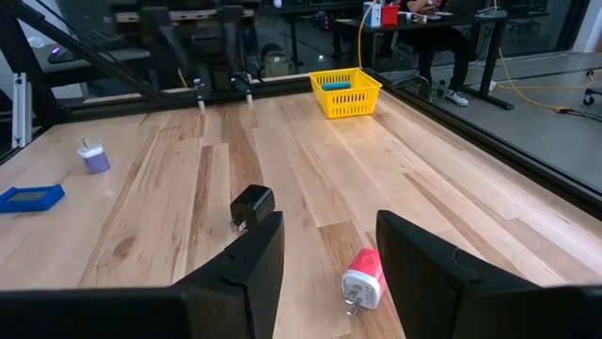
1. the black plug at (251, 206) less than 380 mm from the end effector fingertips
yep
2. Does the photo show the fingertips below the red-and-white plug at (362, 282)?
Nope.
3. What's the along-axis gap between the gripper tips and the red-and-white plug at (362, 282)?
Roughly 3.2 in.
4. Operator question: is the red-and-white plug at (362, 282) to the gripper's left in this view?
nope
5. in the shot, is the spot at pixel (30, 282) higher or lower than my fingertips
Lower.
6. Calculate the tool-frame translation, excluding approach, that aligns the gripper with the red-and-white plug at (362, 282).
Right: 1.2 in and down: 3.8 in.
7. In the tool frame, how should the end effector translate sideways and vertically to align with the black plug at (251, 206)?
Left: 2.6 in and down: 3.4 in.
